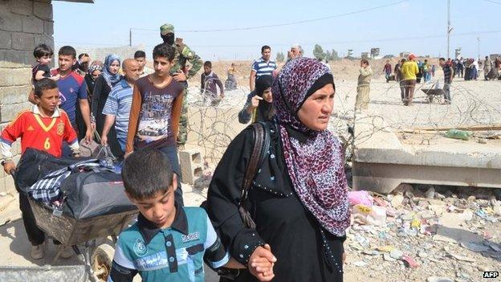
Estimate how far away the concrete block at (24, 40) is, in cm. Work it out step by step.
Endpoints: (12, 44), (36, 44)
Real size ≈ 32.0 cm
Apparent size = 36 - 12 = 24 px
Focal length ≈ 480 px
Distance = focal length * real size / apparent size = 480 * 32.0 / 24 = 640.0 cm
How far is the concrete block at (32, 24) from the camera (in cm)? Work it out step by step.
Endpoints: (22, 24), (45, 24)
Real size ≈ 31.9 cm
Apparent size = 45 - 22 = 23 px
Distance = focal length * real size / apparent size = 480 * 31.9 / 23 = 665.7 cm
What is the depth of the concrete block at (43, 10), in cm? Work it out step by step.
Endpoints: (45, 0), (45, 20)
Real size ≈ 29.5 cm
Apparent size = 20 - 0 = 20 px
Distance = focal length * real size / apparent size = 480 * 29.5 / 20 = 708.0 cm
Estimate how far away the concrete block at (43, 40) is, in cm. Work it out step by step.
Endpoints: (32, 39), (53, 39)
Real size ≈ 31.1 cm
Apparent size = 53 - 32 = 21 px
Distance = focal length * real size / apparent size = 480 * 31.1 / 21 = 710.9 cm
